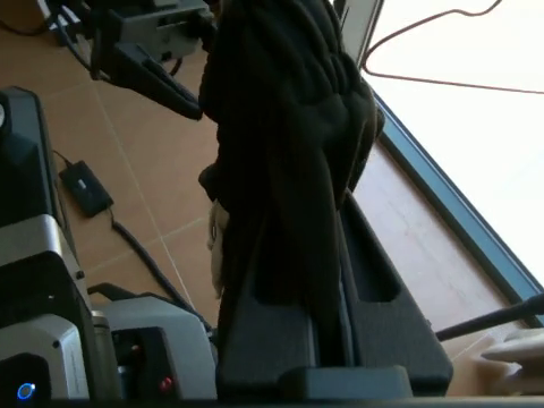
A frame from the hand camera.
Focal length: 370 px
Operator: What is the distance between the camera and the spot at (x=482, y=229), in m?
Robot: 1.290 metres
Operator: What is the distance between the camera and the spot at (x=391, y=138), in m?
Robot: 1.454 metres
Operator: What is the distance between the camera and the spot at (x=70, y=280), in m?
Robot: 0.433 metres
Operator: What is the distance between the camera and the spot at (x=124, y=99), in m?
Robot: 1.519 metres
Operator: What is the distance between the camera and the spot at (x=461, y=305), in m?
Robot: 1.189 metres
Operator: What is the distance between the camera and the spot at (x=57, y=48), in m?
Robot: 1.639 metres
